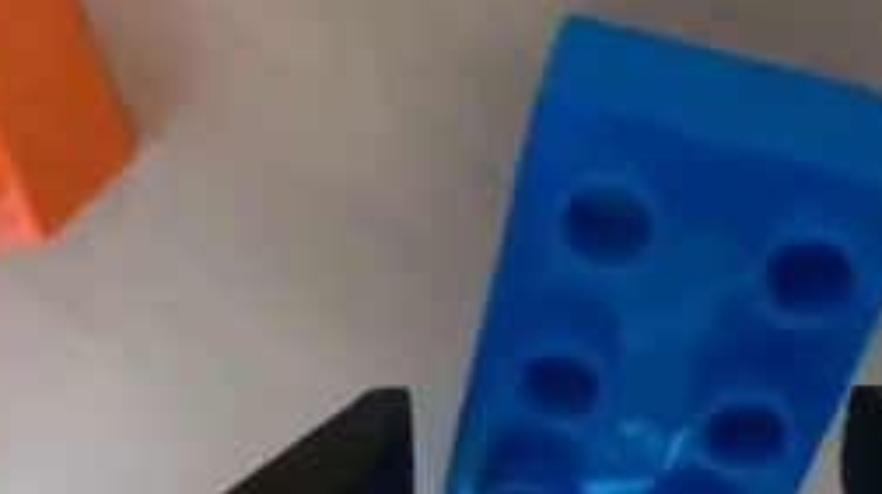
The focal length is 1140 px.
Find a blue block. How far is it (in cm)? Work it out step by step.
Location: (719, 183)
Edges: (486, 330), (832, 416)
Apparent size = sqrt((832 - 486)^2 + (416 - 330)^2) = 357 px
Real size ≈ 2.8 cm
Depth = focal length * real size / apparent size = 1140 * 2.8 / 357 = 8.9 cm
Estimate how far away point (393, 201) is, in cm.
11.6
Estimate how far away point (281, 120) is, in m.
0.11
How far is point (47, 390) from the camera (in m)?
0.14
